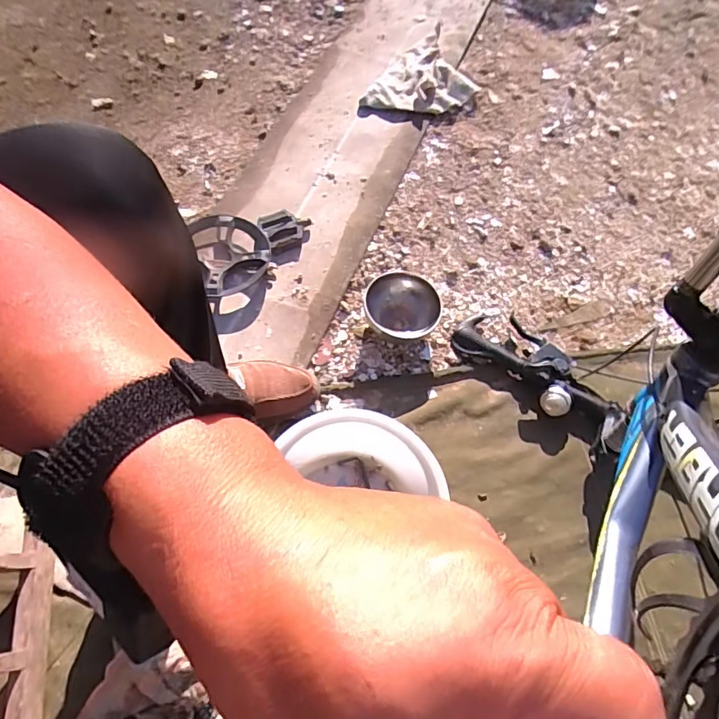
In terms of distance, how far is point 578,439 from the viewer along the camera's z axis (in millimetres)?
755

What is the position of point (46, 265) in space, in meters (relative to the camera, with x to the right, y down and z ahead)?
(-0.118, -0.035, 0.184)

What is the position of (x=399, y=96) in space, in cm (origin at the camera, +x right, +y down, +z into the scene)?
(8.6, -56.5, 104.6)

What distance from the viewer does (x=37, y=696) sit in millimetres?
567

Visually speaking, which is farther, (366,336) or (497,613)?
(366,336)

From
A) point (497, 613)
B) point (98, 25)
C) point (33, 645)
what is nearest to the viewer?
point (497, 613)

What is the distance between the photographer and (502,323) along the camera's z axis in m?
0.863

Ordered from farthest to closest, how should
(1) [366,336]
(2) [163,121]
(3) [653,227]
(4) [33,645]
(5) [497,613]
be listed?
(2) [163,121] > (3) [653,227] > (1) [366,336] > (4) [33,645] > (5) [497,613]

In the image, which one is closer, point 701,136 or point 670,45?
point 701,136

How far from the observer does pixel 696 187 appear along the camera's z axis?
98.9 centimetres

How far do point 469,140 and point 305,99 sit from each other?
0.372 meters

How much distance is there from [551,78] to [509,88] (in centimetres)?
11.0

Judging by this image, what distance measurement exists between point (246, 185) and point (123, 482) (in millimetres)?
931

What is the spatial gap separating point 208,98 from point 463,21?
61.9cm

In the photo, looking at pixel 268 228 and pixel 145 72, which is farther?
pixel 145 72

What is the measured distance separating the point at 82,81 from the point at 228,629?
53.49 inches

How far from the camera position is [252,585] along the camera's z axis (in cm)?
12.2

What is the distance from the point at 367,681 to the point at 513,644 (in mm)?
33

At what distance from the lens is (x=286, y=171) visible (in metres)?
0.979

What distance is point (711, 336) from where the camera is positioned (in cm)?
53.0

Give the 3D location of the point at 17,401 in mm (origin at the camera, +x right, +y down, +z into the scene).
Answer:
(-109, 14, 156)

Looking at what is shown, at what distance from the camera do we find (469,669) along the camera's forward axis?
104 millimetres

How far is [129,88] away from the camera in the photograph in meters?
1.136
